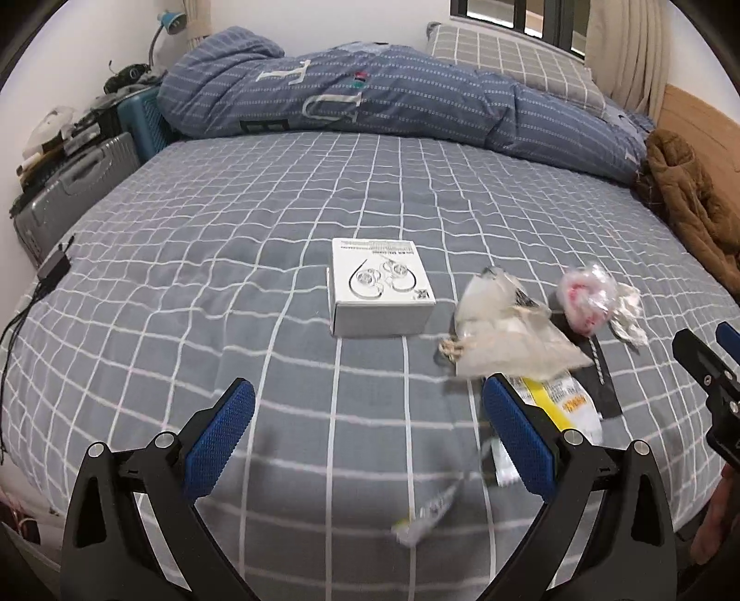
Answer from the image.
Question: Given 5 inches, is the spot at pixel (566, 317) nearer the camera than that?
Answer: Nope

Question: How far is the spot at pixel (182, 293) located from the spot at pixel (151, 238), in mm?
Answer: About 162 millimetres

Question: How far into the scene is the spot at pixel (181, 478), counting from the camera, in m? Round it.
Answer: About 0.05 metres

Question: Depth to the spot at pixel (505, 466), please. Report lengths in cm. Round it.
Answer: About 14 centimetres

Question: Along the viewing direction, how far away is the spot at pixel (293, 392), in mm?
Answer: About 178 millimetres

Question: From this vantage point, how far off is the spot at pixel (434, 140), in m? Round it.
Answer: About 0.62 metres

